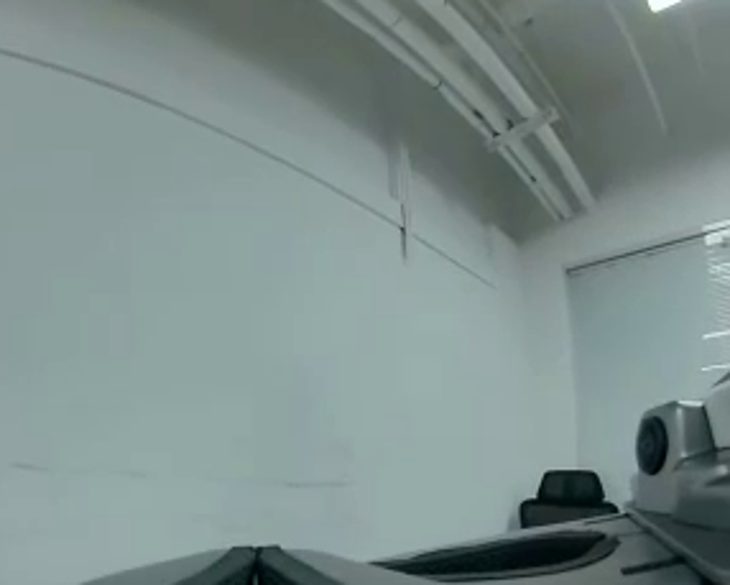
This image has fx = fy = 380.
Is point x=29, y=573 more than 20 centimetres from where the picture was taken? Yes.
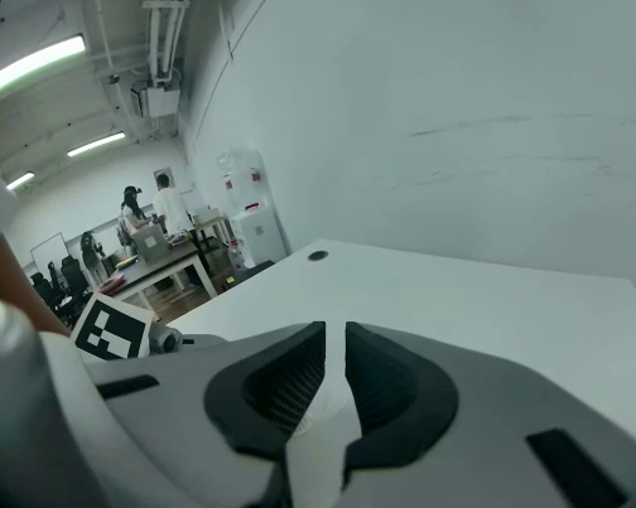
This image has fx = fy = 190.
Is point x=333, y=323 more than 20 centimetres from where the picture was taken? Yes.
